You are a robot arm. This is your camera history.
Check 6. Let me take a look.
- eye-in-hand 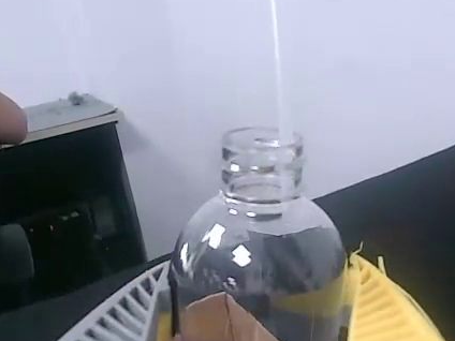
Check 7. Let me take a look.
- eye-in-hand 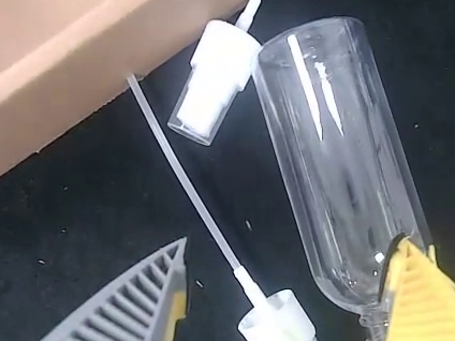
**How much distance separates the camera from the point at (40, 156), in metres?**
0.203 m

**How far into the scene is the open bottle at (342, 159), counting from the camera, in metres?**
0.161 m

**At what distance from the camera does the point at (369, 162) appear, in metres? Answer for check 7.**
0.160 m

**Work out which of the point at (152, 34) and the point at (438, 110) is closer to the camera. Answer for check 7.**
the point at (152, 34)

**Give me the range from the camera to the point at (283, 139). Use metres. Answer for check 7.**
0.173 m

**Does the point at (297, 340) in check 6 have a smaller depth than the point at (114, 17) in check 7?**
yes

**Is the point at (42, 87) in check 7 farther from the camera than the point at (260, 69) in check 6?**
no

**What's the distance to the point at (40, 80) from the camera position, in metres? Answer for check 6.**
1.603 m

